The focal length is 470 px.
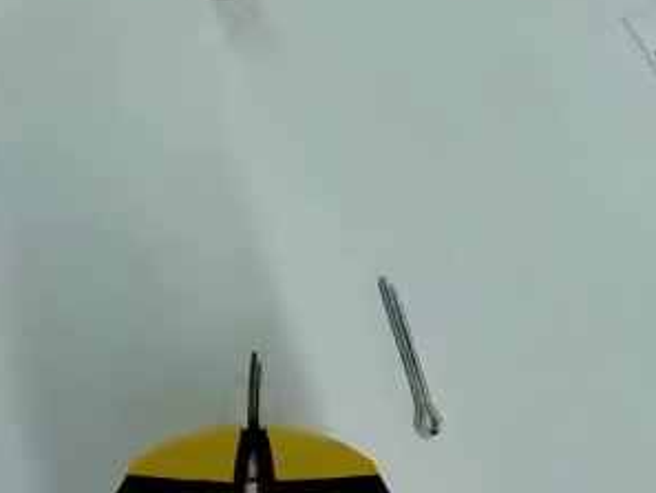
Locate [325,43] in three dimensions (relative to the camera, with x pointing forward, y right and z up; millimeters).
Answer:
(173, 2, 79)

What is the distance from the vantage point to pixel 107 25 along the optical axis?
154 millimetres

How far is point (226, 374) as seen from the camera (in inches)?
5.14

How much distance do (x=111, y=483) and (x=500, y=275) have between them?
0.144m

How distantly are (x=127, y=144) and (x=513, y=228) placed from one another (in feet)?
0.466

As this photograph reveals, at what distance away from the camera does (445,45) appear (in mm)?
188

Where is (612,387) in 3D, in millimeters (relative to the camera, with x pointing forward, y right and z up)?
(162, 121, -58)

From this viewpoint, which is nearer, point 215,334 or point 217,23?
point 215,334

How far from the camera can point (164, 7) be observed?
16.2 cm

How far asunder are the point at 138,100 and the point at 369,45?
0.094 metres

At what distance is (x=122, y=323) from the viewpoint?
12.7 cm

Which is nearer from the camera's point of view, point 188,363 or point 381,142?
point 188,363

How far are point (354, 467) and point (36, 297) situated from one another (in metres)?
0.104

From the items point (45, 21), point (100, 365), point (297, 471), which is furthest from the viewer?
point (45, 21)

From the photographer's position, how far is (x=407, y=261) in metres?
0.154

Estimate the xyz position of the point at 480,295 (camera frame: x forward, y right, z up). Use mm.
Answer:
(157, 54, -17)

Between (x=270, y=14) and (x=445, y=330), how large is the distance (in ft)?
0.446

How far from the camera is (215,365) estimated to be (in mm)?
130

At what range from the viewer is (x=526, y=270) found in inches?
6.51

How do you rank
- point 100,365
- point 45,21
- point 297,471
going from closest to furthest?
point 297,471, point 100,365, point 45,21

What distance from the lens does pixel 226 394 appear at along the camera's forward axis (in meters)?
0.129

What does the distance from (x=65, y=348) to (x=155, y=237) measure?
4.4 centimetres

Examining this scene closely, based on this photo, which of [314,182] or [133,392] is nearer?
[133,392]
